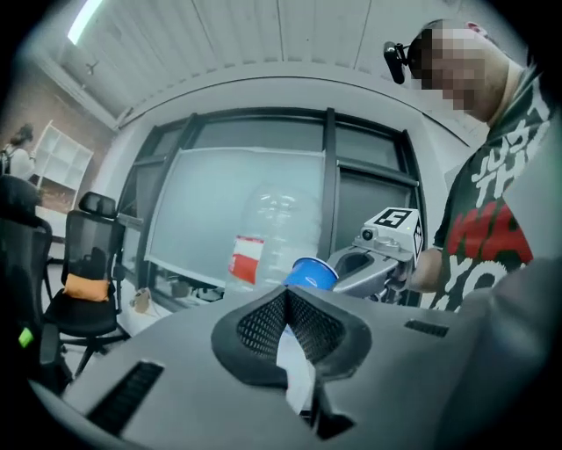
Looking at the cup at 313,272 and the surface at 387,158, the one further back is the surface at 387,158.
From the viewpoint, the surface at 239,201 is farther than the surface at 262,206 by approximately 74.1 cm.
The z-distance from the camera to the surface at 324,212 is 89.1 cm.
